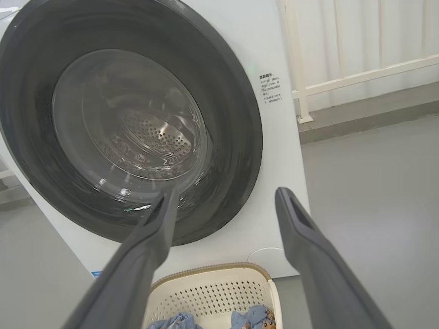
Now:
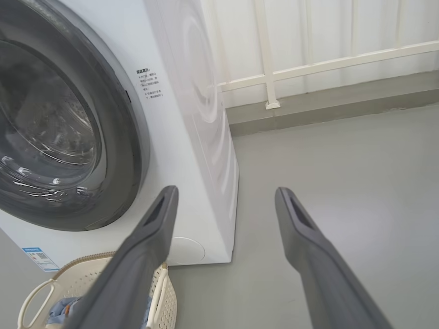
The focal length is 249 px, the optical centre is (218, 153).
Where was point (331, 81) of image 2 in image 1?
[359, 93]
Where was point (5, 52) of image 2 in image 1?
[119, 64]
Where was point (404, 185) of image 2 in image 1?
out of view
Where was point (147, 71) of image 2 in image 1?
[270, 75]
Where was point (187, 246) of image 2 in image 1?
[278, 258]
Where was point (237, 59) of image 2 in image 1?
hidden
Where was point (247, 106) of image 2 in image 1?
hidden
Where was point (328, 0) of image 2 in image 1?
[356, 18]
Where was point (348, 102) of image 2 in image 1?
[382, 111]
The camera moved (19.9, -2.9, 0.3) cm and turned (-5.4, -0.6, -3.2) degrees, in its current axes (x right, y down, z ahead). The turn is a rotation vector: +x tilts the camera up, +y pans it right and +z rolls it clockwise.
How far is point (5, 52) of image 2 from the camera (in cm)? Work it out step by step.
In image 1: (119, 64)
Lens distortion: too large to triangulate
Depth by eye: about 39.5 cm
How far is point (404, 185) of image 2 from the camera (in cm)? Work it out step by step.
In image 1: out of view, so can't triangulate
Depth by eye: about 68.8 cm
